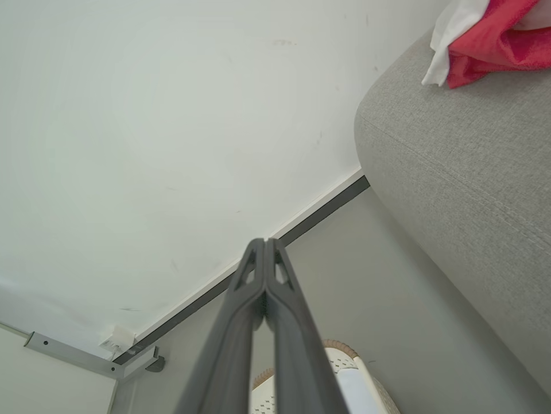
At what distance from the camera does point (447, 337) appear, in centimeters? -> 45.0 cm.
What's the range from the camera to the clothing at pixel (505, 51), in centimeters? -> 20.2 cm.
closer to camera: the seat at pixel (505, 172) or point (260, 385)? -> The seat at pixel (505, 172).
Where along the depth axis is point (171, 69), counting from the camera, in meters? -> 0.602 m.
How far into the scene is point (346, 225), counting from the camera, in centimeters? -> 78.0 cm.
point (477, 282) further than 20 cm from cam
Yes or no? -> Yes.
